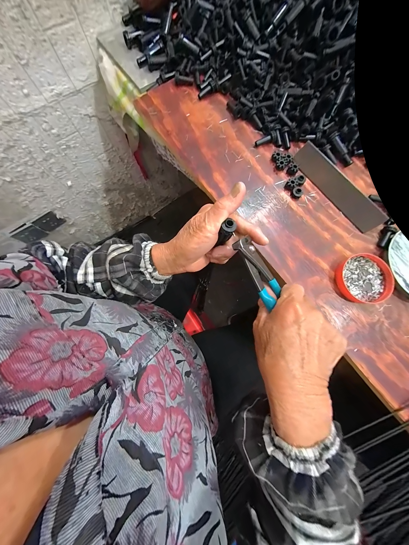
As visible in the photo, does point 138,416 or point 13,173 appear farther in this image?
point 13,173

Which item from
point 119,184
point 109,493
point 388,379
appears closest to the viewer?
point 109,493

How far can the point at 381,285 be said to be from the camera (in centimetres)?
30.2

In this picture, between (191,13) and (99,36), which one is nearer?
(191,13)

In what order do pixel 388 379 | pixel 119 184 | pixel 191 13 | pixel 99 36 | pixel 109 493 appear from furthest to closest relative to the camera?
pixel 119 184
pixel 99 36
pixel 191 13
pixel 388 379
pixel 109 493

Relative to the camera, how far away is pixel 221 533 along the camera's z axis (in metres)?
0.156

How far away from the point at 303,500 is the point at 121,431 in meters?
0.151

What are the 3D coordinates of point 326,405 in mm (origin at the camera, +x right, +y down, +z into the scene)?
(108, 118, 161)

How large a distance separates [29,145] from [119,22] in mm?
389

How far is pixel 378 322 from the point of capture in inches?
11.60

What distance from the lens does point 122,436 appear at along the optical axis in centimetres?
15.0

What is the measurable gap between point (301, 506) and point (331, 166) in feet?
1.424

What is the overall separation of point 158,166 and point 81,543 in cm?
101.4

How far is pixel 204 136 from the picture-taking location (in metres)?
0.358

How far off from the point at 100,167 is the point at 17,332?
77.0cm

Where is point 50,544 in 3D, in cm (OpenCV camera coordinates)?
(-6.8, 12.1, 8.0)

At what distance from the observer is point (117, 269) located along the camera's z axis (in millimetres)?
235

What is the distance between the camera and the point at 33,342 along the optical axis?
0.456ft

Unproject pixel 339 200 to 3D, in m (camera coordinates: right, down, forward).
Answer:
(0.246, -0.130, 0.329)

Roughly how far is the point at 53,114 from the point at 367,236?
32.06 inches

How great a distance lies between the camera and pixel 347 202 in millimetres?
324

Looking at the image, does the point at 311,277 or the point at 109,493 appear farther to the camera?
the point at 311,277

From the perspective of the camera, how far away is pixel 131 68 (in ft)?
1.339
